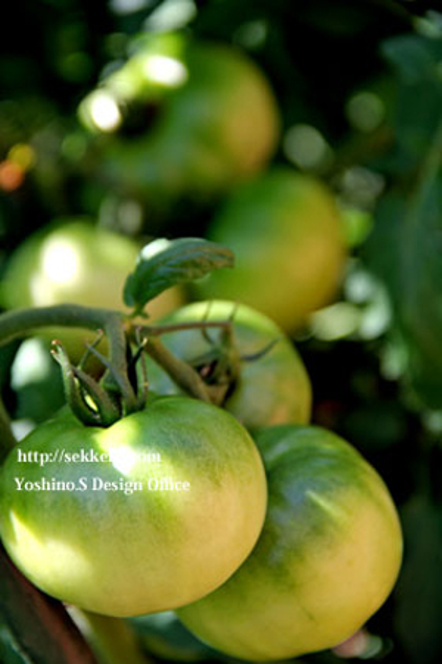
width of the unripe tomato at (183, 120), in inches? I'd say 2.8 inches.
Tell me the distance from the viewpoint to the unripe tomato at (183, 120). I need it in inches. Approximately 24.9 inches.
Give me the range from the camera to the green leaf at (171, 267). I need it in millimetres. 383 millimetres.
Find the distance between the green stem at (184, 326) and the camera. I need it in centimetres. About 38.5 centimetres.
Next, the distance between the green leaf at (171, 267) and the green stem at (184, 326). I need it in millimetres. 16 millimetres or so.
